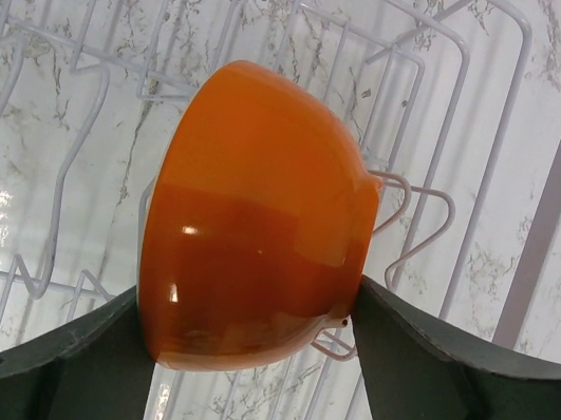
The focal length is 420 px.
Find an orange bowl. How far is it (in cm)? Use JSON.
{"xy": [265, 199], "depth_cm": 11.1}
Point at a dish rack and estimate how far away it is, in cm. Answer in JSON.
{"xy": [79, 40], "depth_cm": 20.4}
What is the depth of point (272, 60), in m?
0.231
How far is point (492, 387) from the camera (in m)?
0.060
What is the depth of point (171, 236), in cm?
10.7
